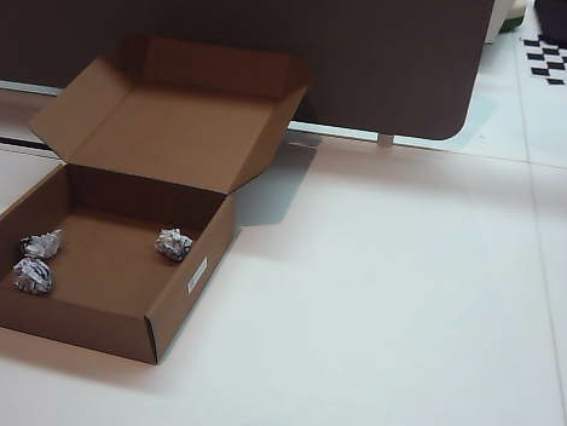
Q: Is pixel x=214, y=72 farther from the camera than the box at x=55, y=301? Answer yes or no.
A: Yes
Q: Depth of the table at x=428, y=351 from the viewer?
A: The table at x=428, y=351 sits about 504 millimeters away.
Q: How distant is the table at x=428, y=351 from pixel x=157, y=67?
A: The distance is about 512 millimeters.
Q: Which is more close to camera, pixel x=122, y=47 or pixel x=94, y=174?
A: Pixel x=94, y=174, by the look of it.
